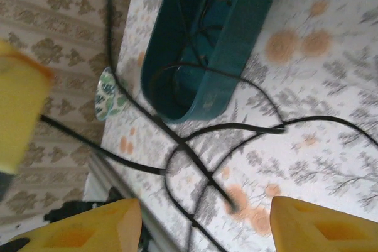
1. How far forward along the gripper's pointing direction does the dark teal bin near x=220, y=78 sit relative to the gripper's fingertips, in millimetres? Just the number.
209
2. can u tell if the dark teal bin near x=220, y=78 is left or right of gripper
right
